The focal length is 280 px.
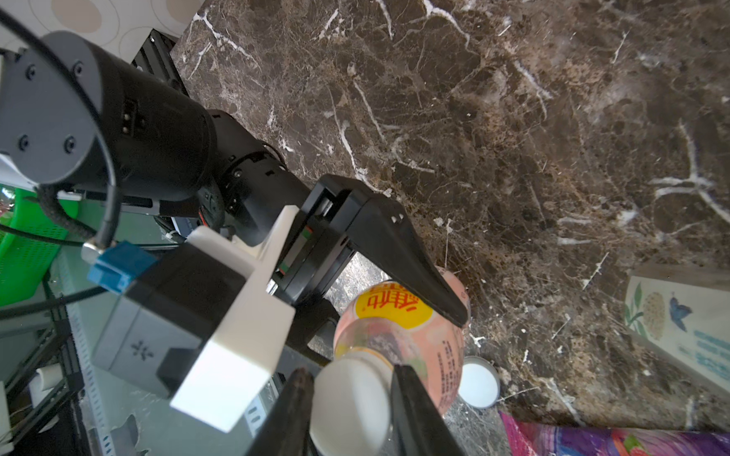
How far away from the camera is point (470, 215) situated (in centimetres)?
28.3

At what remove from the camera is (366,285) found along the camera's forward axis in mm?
322

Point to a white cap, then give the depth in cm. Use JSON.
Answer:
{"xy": [344, 428], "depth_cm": 9.2}

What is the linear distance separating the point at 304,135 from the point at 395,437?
0.335 meters

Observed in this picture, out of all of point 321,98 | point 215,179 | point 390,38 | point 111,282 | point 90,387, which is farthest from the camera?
point 90,387

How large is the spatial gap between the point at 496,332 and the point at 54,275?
89.5cm

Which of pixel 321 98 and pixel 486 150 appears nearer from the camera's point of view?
pixel 486 150

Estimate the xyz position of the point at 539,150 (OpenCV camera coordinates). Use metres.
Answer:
(0.160, -0.067, 0.262)

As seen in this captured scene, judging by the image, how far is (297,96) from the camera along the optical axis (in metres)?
0.367

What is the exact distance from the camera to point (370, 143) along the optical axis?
325 mm

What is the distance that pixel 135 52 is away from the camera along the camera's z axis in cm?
50.5

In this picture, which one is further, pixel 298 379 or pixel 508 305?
pixel 508 305

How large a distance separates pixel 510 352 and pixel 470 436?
8.7 cm

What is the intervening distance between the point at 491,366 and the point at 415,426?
24.1cm

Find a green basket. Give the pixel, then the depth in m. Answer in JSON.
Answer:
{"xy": [30, 262], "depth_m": 0.575}

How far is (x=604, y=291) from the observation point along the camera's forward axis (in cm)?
24.3

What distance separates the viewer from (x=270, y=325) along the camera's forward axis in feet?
0.283

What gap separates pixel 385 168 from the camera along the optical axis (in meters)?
0.318

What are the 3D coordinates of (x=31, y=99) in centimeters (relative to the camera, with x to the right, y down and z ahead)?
(-13.6, -4.9, 10.7)
